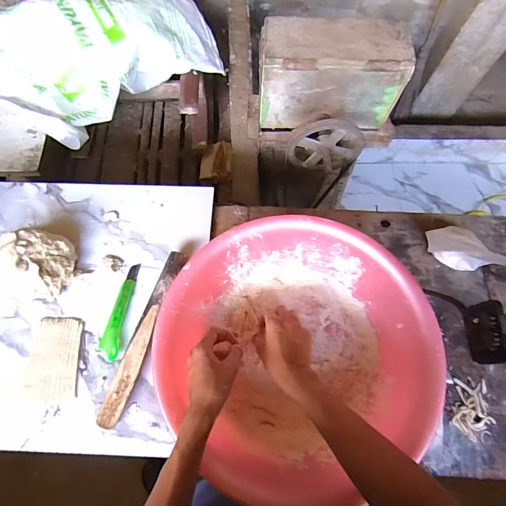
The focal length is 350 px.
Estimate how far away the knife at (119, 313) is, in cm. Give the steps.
Edge pixels: (140, 265), (105, 358)
True span across the view ≈ 17.9 cm
Apparent span = √((140 - 105)² + (358 - 265)²) = 99 px
Distance from the camera = focal length × true span / apparent span = 350 × 17.9 / 99 = 63.3 cm
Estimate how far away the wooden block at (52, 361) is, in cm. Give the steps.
Edge pixels: (57, 317), (48, 405)
True span across the view ≈ 15.3 cm
Apparent span = √((57 - 48)² + (405 - 317)²) = 88 px
Distance from the camera = focal length × true span / apparent span = 350 × 15.3 / 88 = 60.9 cm
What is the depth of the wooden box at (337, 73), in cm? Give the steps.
Edge pixels: (258, 71), (413, 71)
True span across the view ≈ 40.2 cm
Apparent span = 413 - 258 = 155 px
Distance from the camera = focal length × true span / apparent span = 350 × 40.2 / 155 = 90.8 cm
